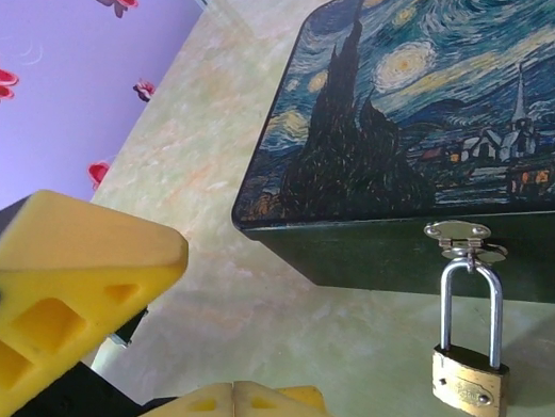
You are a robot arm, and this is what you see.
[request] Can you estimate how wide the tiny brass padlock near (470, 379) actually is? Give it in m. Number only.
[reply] 0.025
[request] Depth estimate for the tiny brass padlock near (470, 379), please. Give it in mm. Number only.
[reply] 179
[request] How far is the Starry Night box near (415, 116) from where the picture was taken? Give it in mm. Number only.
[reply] 186
